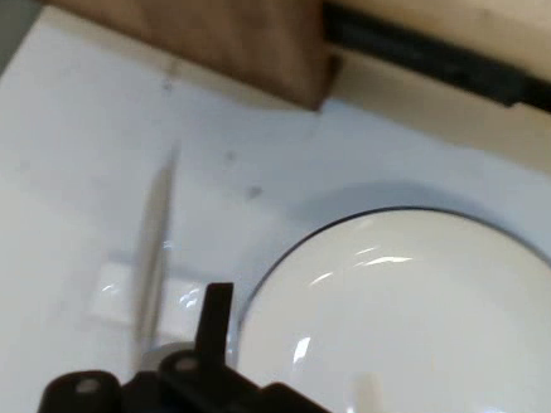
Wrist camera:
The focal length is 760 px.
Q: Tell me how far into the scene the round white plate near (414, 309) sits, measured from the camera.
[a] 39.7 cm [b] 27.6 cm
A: a
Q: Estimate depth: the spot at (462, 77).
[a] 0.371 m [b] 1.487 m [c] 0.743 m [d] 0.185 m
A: a
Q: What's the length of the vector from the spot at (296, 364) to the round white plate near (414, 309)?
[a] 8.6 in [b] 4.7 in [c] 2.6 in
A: c
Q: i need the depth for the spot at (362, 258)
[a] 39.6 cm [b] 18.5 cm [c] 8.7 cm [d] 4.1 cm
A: a
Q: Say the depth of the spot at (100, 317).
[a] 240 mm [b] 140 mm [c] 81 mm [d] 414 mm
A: d
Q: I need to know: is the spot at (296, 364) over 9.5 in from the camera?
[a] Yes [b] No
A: a
